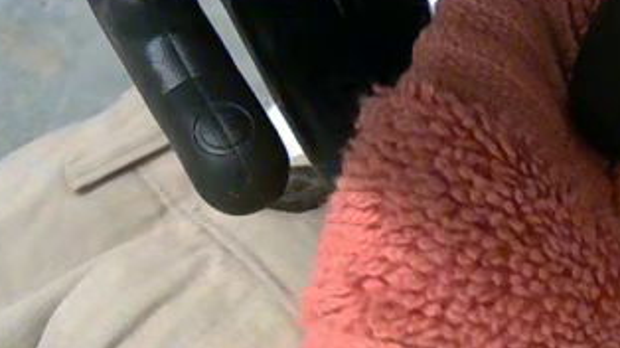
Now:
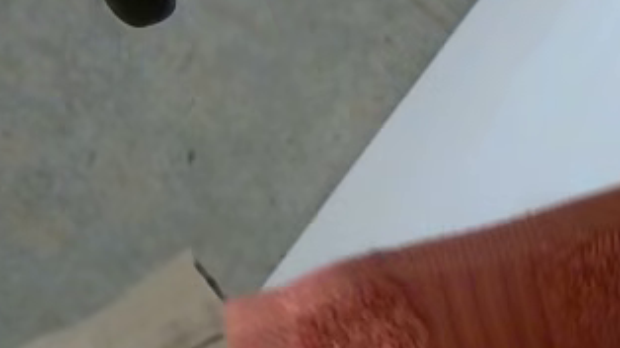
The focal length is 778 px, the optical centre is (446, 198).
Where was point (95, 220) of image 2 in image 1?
[94, 42]
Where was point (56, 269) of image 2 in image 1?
[59, 93]
